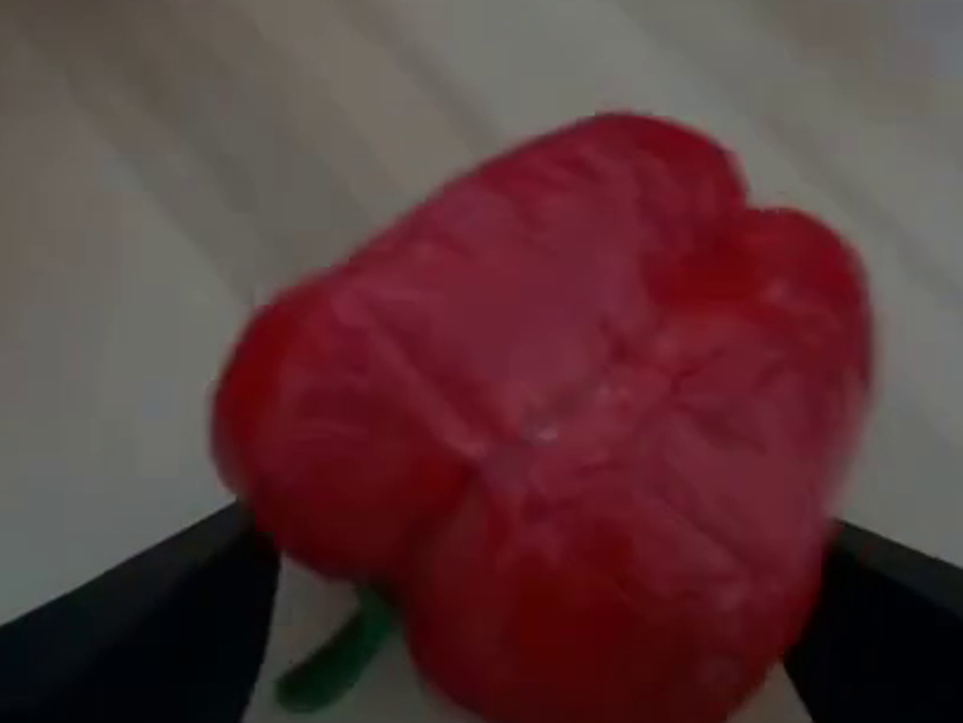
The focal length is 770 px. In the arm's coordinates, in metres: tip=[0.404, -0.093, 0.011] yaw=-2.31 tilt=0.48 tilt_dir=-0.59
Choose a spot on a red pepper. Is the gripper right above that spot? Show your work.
Red pepper: at (551, 438)
Where the gripper would land: (522, 527)
Offset right in the image ≈ 0.003 m
Offset up in the image ≈ 0.010 m
Image right, in the arm's axes = (cos(yaw), sin(yaw)) = (cos(-2.31), sin(-2.31)) = (-0.674, -0.739)
Image up, in the arm's axes = (-sin(yaw), cos(yaw)) = (0.739, -0.674)
Move = offset right * image right + offset up * image up = 0.003 * (-0.674, -0.739) + 0.010 * (0.739, -0.674) = (0.005, -0.009) m
Target = tip + move = (0.404, -0.093) + (0.005, -0.009) = (0.409, -0.102) m
Distance to move = sqrt(0.005^2 + (-0.009)^2) = 0.010 m
Lined up (within 0.02 m)? 0.010 < 0.02, so yes
